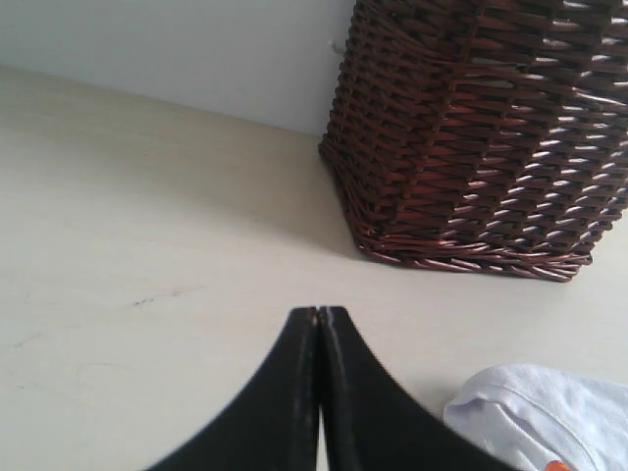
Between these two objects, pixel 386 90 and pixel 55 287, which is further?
pixel 386 90

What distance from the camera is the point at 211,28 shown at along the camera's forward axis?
0.593m

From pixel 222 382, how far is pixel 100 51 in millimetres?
463

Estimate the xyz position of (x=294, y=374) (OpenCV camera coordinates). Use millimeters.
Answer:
(-3, 28, 85)

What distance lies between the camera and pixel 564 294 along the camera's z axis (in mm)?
518

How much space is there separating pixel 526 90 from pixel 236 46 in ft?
1.200

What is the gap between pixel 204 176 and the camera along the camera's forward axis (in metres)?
0.517

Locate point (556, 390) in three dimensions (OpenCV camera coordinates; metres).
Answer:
(0.174, 0.126, 0.348)

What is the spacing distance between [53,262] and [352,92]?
12.70 inches

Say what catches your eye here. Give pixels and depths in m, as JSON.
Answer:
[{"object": "wicker basket", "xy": [481, 137], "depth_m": 0.395}]

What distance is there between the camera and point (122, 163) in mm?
493

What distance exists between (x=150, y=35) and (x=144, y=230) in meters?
0.292

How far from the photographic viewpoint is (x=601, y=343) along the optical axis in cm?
46.3

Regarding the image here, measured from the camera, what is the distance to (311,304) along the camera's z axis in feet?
1.308

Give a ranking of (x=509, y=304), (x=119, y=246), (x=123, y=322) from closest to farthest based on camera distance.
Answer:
(x=123, y=322)
(x=119, y=246)
(x=509, y=304)

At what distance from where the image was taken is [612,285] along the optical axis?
1.859ft

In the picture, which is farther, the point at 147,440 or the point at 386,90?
the point at 386,90

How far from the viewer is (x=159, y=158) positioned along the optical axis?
522 mm
